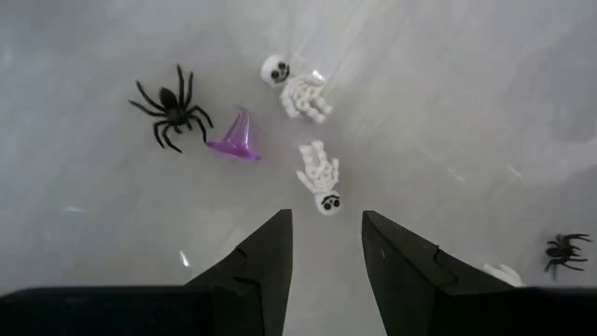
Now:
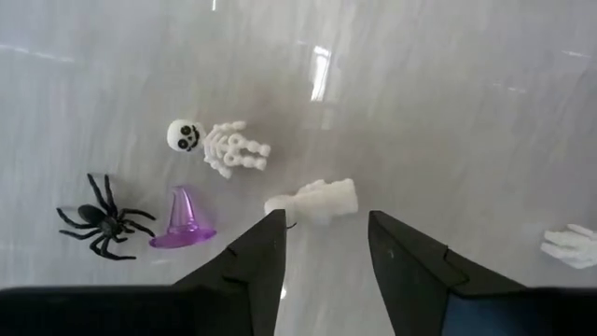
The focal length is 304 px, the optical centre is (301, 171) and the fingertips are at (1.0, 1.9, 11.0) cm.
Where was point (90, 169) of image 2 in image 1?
[183, 62]
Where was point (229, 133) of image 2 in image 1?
[310, 84]
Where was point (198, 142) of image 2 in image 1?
[286, 79]
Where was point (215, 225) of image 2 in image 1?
[261, 152]
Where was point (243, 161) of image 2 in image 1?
[310, 111]
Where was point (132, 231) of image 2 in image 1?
[191, 128]
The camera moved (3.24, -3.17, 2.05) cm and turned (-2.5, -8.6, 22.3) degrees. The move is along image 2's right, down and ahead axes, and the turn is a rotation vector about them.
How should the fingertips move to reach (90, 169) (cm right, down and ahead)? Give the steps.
Same point in image 1: (183, 62)
Lens distortion: small
With the camera's turn undone = (183, 62) rotated by (2.5, 8.6, -22.3) degrees = (198, 96)
Disparity in x = 198 - 90 = 108 px
Pixels from centre = 198 - 301 = -103 px
Depth = (focal length × move right - pixels from centre × move ahead) / disparity = (304 × 3.24 - (-103) × 2.05) / 108 = (984.96 - (-211.15)) / 108 = 1196.11 / 108 = 11.1 cm
Right of the camera = (x - centre x) × depth / focal length = (90 - 301) × 11.1 / 304 = -7.7 cm
Down from the camera = (y - centre y) × depth / focal length = (169 - 171) × 11.1 / 304 = -0.1 cm
Offset = (right, down, depth) - fingertips = (-7.7, -0.1, 11.1) - (1.0, 1.9, 11.0) = (-8.7, -2.0, 0.1) cm
Between the fingers? no
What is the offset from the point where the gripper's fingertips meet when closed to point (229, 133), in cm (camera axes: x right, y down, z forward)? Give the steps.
Same point in image 1: (310, 84)
Lens distortion: small
With the camera's turn undone = (310, 84) rotated by (2.5, 8.6, -22.3) degrees = (318, 63)
Disparity in x = 318 - 229 = 89 px
Pixels from centre = 318 - 301 = 17 px
Depth = (focal length × move right - pixels from centre × move ahead) / disparity = (304 × 3.24 - 17 × 2.05) / 89 = (984.96 - 34.85) / 89 = 950.11 / 89 = 10.7 cm
Right of the camera = (x - centre x) × depth / focal length = (229 - 301) × 10.7 / 304 = -2.5 cm
Down from the camera = (y - centre y) × depth / focal length = (133 - 171) × 10.7 / 304 = -1.3 cm
Offset = (right, down, depth) - fingertips = (-2.5, -1.3, 10.7) - (1.0, 1.9, 11.0) = (-3.5, -3.2, -0.3) cm
Between the fingers? no
